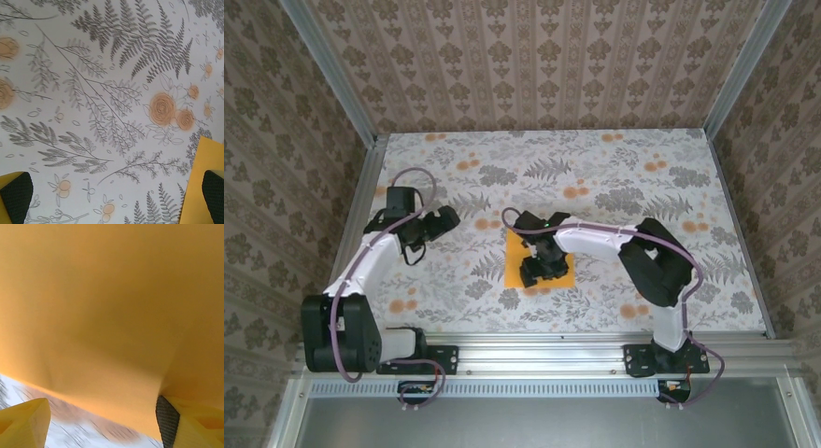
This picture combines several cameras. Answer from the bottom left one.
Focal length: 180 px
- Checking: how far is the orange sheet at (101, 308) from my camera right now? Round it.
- roughly 0.08m
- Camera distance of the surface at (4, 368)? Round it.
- roughly 0.10m
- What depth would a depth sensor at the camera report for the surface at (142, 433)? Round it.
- roughly 0.11m
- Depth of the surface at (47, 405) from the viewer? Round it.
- roughly 0.09m
